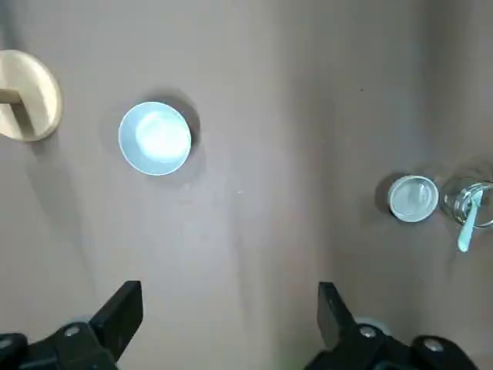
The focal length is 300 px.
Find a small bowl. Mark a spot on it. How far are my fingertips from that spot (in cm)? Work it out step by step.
Where the fingertips would meet: pixel (232, 286), depth ≈ 15.6 cm
Small bowl: pixel (155, 136), depth ≈ 52.7 cm
Ahead = object depth - fingertip depth = 52.7 - 15.6 = 37.1 cm
Right of the fingertips ≈ -15.5 cm
Down from the fingertips ≈ -14.3 cm
Total distance = √(ahead² + right² + down²) = √(37.1² + (-15.5)² + (-14.3)²) = 42.7 cm
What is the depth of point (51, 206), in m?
0.57
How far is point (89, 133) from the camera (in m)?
0.54
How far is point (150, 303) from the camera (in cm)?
61.3
